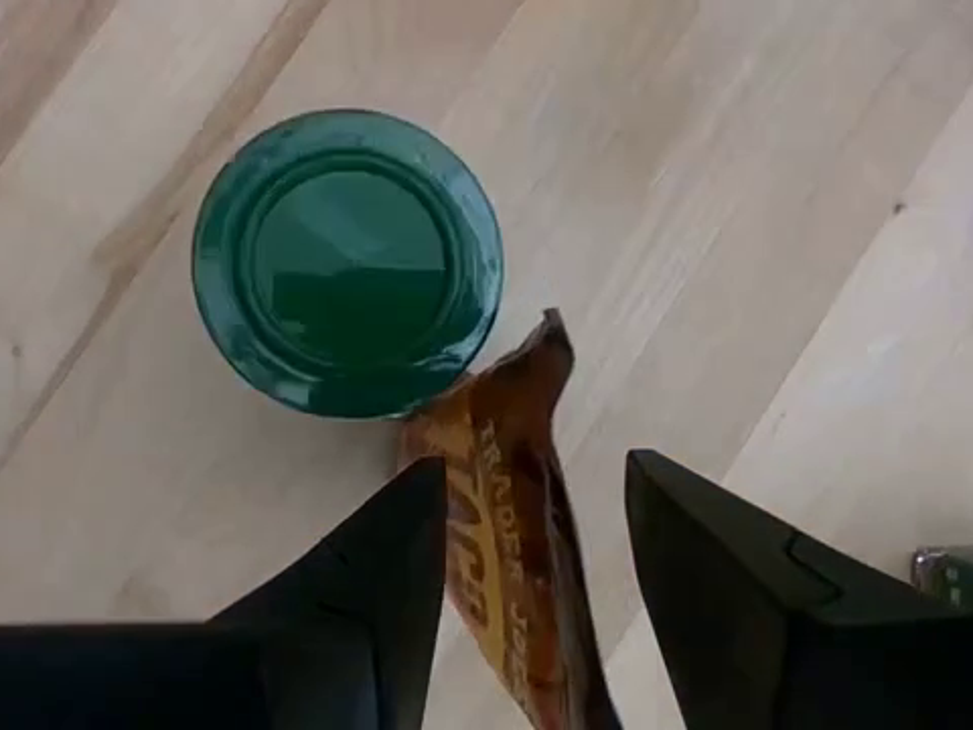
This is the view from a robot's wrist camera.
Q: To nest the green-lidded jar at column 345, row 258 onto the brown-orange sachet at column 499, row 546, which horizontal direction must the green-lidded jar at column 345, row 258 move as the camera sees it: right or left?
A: right
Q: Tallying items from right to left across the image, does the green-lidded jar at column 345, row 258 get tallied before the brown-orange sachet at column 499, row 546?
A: no
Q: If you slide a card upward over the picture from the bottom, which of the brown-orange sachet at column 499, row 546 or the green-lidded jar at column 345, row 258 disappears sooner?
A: the brown-orange sachet
